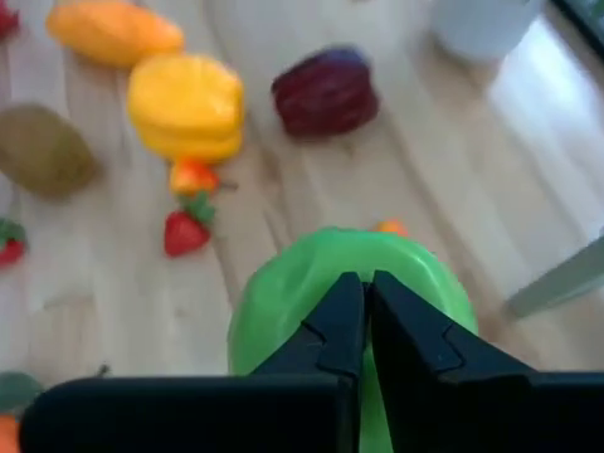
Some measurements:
Distance from camera to pixel [394, 422]: does it exceed 4.2 inches? Answer yes or no. Answer: No
Would pixel [193, 214] be farther from the viewpoint than pixel [50, 43]? Answer yes or no. Answer: No
At what distance from the camera does pixel [472, 246] appear? Answer: 12.1 inches
Which one is closer to the lens, pixel [132, 339] or pixel [137, 188], in this image? Answer: Pixel [132, 339]
Calculate the distance from pixel [137, 188] to pixel [449, 97]. Answer: 11.1 inches
